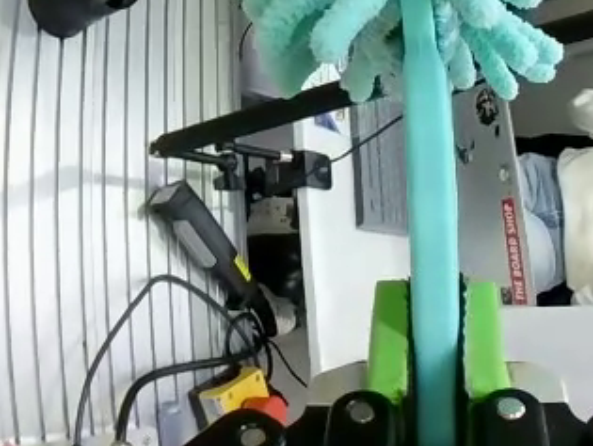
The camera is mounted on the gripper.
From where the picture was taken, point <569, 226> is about 1659 mm away.
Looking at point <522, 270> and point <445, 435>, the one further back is point <522, 270>.
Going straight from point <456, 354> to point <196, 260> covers 686 mm.
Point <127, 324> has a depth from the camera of 717 mm.
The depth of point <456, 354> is 125 mm.
